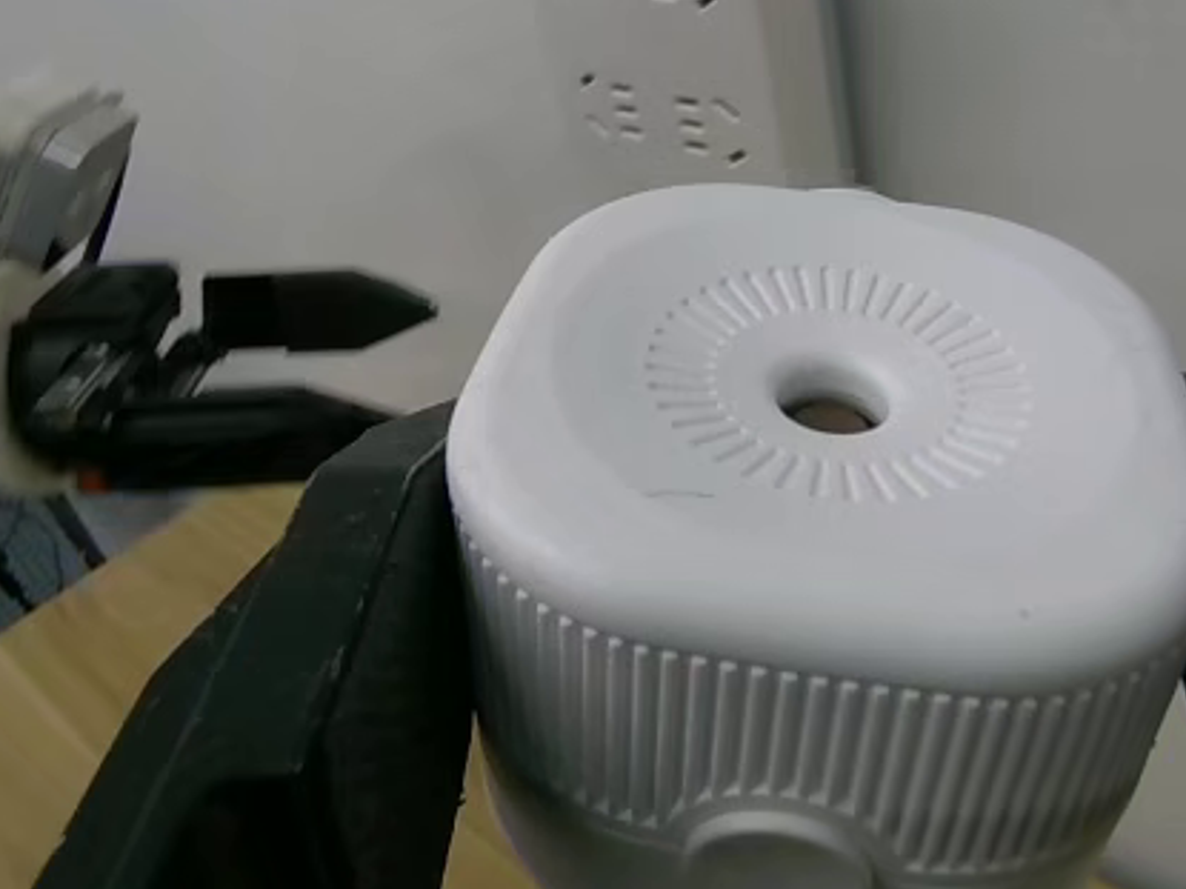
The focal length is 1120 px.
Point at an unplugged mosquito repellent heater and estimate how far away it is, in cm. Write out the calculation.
Pixel: (835, 493)
Edge pixels: (456, 510), (1184, 656)
Size in the image = sqrt((1184 - 456)^2 + (656 - 510)^2) = 742 px
Physical size ≈ 4.7 cm
Depth = focal length * physical size / size in the image = 1120 * 4.7 / 742 = 7.1 cm
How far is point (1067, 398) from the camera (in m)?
0.084
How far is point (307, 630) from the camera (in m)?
0.064
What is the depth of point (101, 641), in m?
0.601
